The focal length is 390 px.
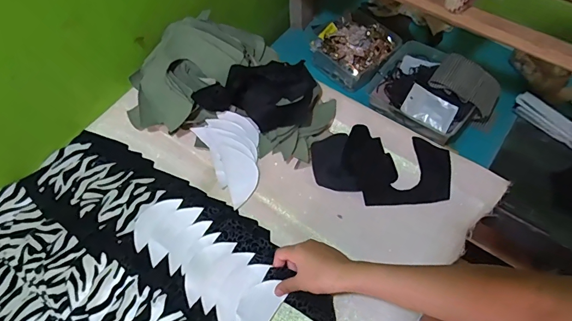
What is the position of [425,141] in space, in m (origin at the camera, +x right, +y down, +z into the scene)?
(0.227, -0.031, 0.632)

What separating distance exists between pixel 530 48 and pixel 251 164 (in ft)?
1.530

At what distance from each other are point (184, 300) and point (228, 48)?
41.2cm

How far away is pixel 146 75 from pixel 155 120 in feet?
0.304

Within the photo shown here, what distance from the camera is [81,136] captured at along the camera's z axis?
26.41 inches

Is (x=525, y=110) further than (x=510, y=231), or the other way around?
(x=525, y=110)

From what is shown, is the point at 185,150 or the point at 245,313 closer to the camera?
the point at 245,313

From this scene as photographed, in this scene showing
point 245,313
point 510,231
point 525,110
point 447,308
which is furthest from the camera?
point 525,110

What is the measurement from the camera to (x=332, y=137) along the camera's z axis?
2.114 feet

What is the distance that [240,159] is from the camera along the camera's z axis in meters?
0.633

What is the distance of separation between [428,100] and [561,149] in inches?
11.79

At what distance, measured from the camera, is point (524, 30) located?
1.987 ft

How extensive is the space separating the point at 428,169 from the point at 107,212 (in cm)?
49.7

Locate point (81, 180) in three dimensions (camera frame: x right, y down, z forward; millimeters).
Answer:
(-324, 33, 626)

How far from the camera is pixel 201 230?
571 millimetres

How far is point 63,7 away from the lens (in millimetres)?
595

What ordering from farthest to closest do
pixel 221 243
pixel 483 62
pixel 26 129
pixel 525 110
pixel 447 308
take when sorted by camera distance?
pixel 483 62 > pixel 525 110 > pixel 26 129 > pixel 221 243 > pixel 447 308

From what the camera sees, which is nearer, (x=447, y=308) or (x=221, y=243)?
(x=447, y=308)

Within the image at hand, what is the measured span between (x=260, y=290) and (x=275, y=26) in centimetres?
70.3

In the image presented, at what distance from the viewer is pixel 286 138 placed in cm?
64.3

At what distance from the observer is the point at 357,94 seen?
2.812 ft

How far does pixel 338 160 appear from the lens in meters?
0.611

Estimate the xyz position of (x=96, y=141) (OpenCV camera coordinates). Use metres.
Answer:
(-0.319, -0.031, 0.668)
